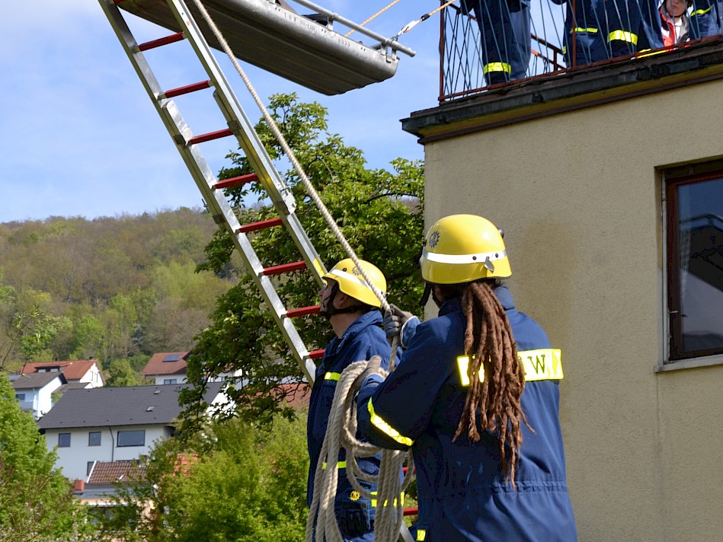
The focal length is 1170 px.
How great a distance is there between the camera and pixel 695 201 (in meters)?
7.56

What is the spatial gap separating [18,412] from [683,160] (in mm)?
39599

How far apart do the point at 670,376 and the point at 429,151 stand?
8.14 feet

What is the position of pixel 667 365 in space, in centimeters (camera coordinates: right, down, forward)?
(190, 59, 726)

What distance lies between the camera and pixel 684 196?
7.61 metres

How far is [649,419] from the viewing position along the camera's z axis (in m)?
7.25

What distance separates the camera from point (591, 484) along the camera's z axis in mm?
7375

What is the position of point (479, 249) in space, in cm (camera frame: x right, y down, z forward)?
(36, -7, 362)

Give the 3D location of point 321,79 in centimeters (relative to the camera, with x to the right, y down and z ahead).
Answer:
(-27, -132, 807)

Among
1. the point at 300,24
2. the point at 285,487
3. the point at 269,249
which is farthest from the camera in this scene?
the point at 285,487

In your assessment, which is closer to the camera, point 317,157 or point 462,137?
point 462,137

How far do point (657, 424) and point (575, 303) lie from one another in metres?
0.99

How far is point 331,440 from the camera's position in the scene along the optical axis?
14.8 ft

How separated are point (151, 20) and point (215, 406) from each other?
1028 centimetres

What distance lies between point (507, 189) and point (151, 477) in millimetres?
21072

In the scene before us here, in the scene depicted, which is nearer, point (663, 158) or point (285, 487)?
point (663, 158)

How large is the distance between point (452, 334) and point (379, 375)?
92cm

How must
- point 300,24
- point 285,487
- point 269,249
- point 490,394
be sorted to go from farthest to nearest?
point 285,487 → point 269,249 → point 300,24 → point 490,394

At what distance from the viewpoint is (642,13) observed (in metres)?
8.15

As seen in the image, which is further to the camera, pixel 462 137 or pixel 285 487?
pixel 285 487

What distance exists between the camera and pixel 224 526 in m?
20.9

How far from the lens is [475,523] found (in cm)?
339

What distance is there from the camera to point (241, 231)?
729cm
